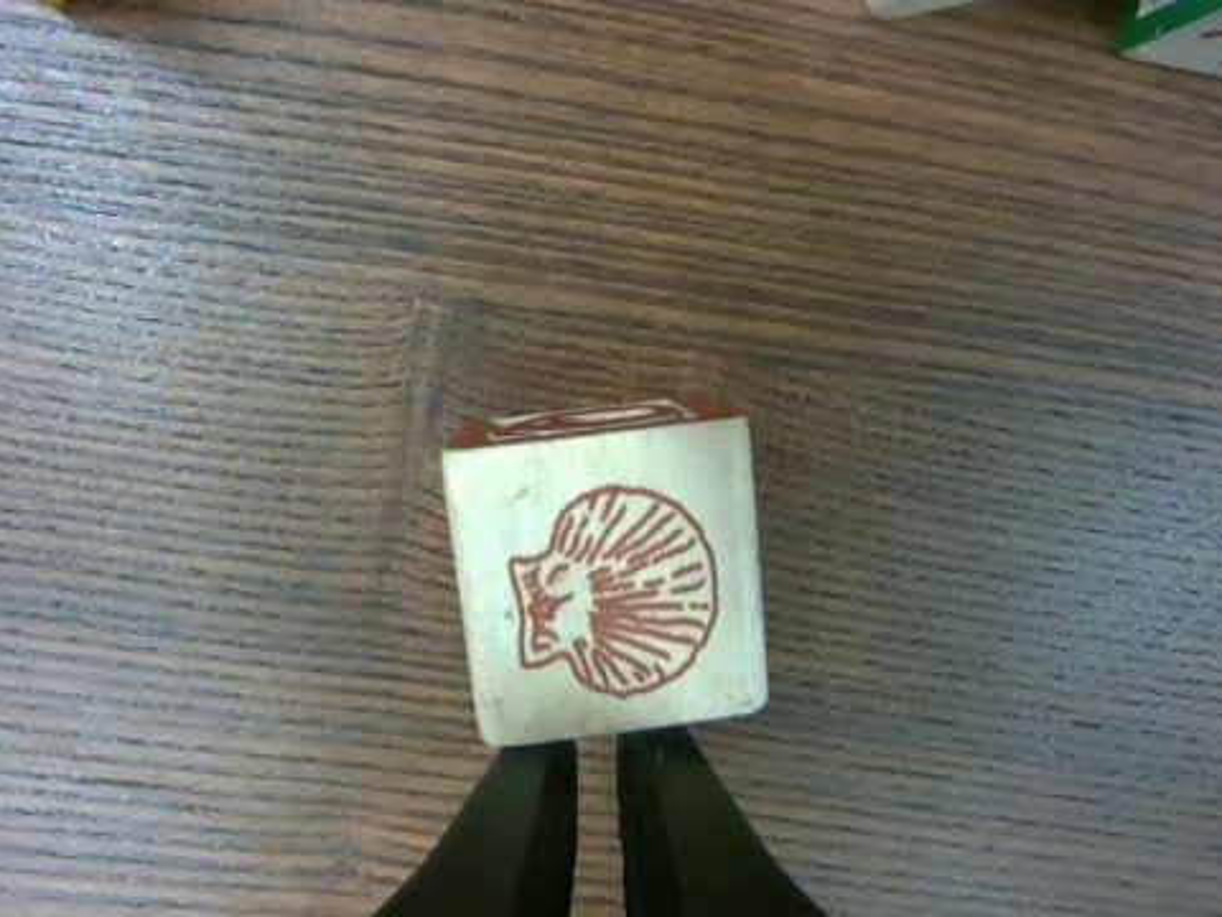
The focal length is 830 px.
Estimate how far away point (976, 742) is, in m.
0.12
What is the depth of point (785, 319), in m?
0.11
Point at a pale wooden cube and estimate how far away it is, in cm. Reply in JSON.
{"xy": [602, 523], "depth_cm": 7.9}
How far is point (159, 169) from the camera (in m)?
0.10
